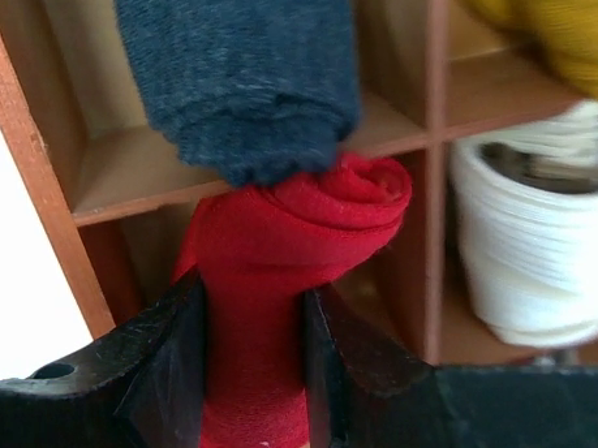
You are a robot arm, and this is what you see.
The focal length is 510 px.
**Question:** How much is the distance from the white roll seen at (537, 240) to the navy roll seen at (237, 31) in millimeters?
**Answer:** 89 millimeters

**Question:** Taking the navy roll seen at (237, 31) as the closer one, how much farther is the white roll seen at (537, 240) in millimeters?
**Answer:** 47 millimeters

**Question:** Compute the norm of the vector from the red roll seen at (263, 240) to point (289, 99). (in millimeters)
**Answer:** 37 millimeters

